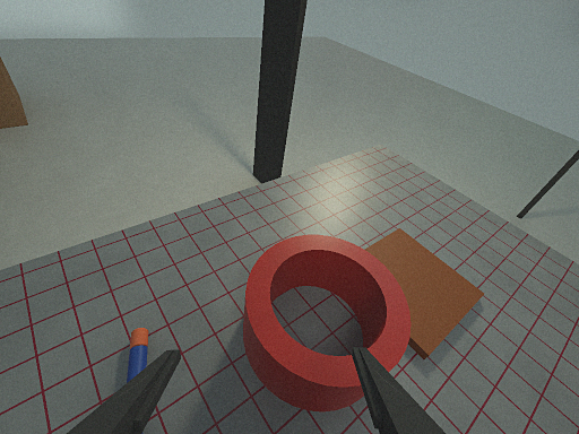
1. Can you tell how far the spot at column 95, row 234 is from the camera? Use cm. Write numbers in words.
one hundred thirty-six centimetres
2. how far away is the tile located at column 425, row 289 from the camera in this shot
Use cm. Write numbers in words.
twenty-five centimetres
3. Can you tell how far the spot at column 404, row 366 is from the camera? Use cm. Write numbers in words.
twenty-one centimetres
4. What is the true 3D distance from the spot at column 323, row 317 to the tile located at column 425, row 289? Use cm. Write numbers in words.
ten centimetres
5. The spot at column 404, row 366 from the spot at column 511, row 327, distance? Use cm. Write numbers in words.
eleven centimetres
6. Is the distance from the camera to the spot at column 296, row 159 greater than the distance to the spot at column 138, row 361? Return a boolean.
true
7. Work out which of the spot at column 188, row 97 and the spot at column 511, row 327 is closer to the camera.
the spot at column 511, row 327
